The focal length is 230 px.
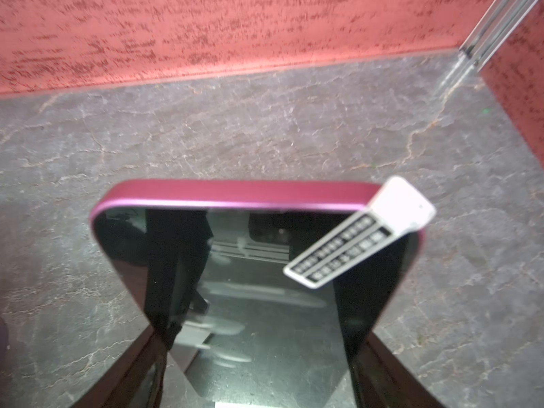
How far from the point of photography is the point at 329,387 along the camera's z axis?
10.7 cm

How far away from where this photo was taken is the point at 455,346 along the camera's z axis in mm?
227

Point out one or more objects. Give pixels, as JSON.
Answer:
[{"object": "magenta phone", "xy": [248, 282]}]

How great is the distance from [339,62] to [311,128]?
0.140 meters

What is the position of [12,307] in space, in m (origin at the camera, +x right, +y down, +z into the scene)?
(-0.279, 0.104, 0.225)

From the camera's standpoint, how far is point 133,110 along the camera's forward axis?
0.337m

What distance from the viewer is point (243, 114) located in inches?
13.20

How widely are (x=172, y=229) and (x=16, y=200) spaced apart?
1.274ft

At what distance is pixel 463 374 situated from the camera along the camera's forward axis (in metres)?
0.219

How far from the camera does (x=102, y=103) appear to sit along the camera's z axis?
0.343 meters

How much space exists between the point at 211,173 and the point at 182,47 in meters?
0.218

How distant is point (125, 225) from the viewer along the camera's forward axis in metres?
0.047

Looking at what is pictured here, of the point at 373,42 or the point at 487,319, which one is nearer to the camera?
the point at 487,319

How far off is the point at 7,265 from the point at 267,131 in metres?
0.351

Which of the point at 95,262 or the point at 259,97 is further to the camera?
the point at 259,97

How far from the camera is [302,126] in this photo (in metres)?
0.327

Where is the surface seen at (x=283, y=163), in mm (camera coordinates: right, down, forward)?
(13, -50, 302)

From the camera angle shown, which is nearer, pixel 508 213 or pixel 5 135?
pixel 508 213
